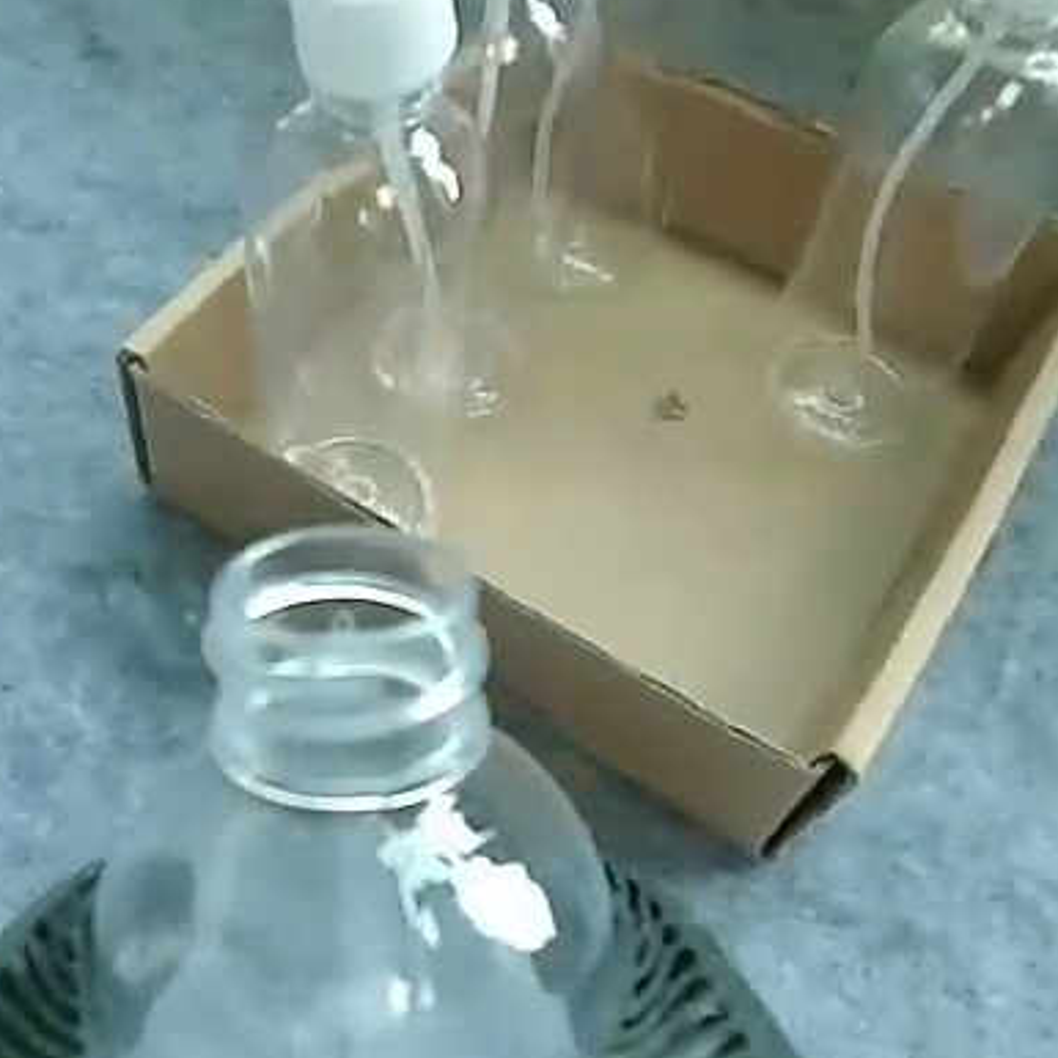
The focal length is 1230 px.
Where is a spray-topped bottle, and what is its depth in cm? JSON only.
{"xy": [372, 204], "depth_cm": 19.5}
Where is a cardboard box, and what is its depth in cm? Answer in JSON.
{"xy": [721, 603], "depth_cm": 26.2}
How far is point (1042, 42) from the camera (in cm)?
20.7
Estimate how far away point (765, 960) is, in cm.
22.1
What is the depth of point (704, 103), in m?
0.295
